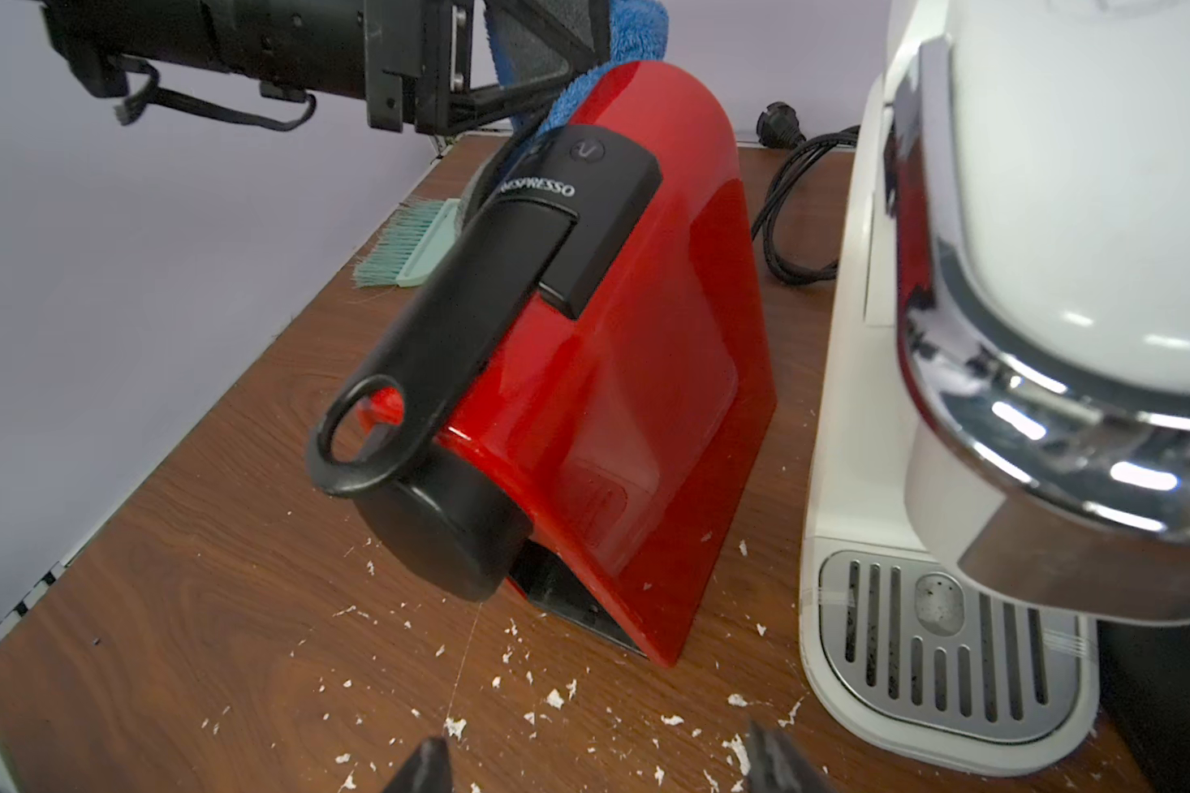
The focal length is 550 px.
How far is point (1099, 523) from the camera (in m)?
0.082
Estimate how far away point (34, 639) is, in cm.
46.6
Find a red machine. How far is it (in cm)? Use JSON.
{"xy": [566, 415], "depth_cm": 17.2}
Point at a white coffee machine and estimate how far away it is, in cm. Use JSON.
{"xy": [1074, 459], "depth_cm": 8.1}
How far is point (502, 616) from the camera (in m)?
0.345
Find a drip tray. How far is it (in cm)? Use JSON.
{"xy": [955, 659], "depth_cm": 23.7}
